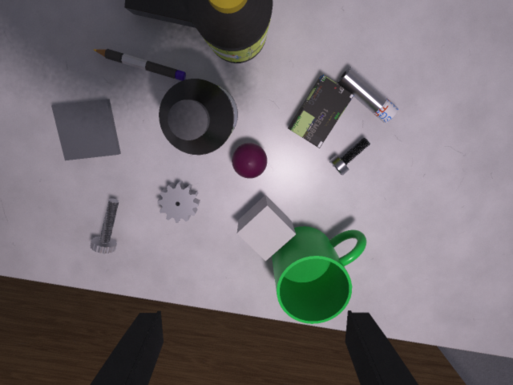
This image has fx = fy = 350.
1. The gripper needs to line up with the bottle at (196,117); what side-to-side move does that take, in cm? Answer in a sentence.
The side-to-side move that centers the gripper on the bottle at (196,117) is 4.3 cm to the left.
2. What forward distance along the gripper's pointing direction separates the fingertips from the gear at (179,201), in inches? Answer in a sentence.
The approach depth from the fingertips to the gear at (179,201) is about 10.8 in.
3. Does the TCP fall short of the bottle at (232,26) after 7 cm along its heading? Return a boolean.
True
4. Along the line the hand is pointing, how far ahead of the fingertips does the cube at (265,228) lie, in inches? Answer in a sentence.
Along the gripper's pointing direction, the cube at (265,228) lies ahead of the fingertips by 9.7 in.
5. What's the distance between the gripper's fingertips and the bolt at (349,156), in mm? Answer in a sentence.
The gap from the gripper tips to the bolt at (349,156) is around 300 mm.
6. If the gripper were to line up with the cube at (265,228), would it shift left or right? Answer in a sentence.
For alignment with the cube at (265,228), the direction of travel is right.
